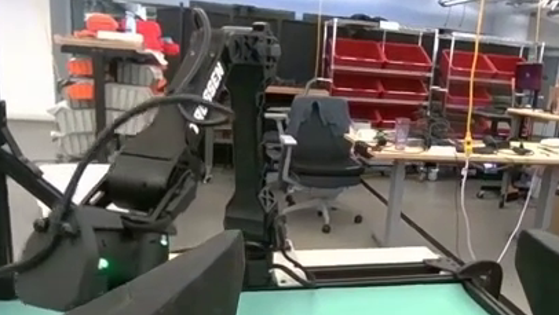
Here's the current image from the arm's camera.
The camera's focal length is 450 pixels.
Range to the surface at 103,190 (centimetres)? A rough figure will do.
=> 41 centimetres
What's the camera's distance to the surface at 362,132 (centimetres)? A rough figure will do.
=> 296 centimetres
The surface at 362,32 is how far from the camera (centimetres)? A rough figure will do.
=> 474 centimetres
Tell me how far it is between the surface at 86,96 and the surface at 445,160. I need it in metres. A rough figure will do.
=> 2.04 metres
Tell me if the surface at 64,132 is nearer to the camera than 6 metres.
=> yes
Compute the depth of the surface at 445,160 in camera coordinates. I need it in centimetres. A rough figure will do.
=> 248 centimetres
